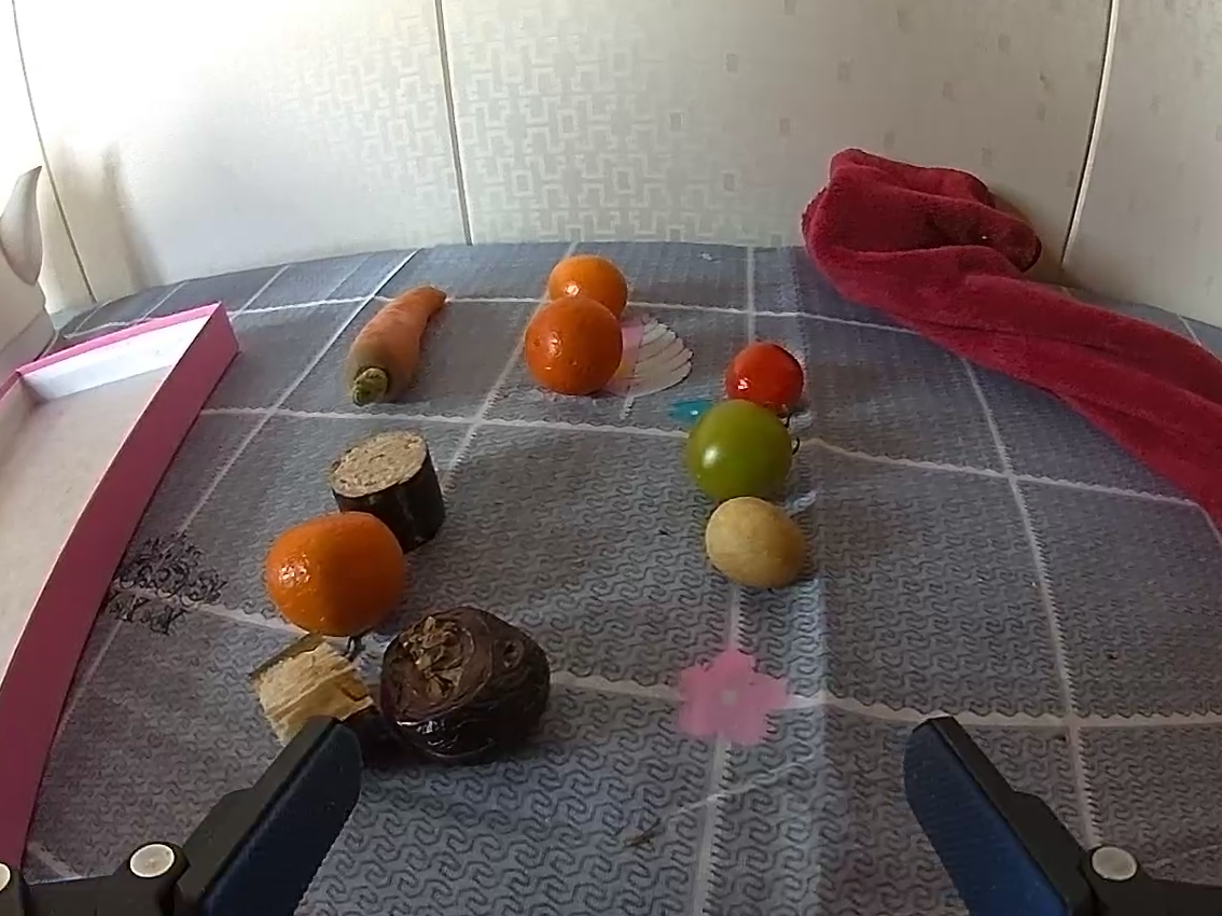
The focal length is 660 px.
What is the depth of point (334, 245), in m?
0.403
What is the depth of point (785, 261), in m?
0.352
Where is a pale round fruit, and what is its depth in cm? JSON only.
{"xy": [755, 546], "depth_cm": 18.2}
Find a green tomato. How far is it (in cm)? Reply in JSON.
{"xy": [738, 445], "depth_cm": 20.2}
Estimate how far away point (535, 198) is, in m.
0.375
